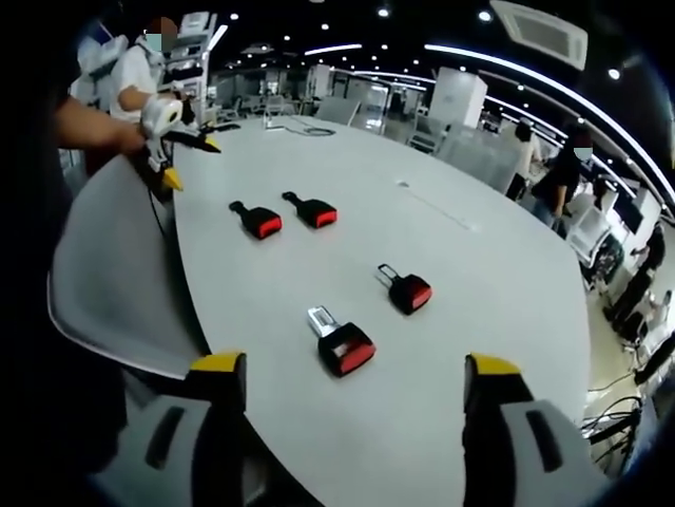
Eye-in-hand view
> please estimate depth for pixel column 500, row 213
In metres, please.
0.660 metres
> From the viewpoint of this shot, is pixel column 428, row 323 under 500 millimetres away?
yes
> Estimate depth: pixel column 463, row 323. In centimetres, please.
28.9 centimetres
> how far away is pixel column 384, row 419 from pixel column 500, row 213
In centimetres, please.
78.1 centimetres
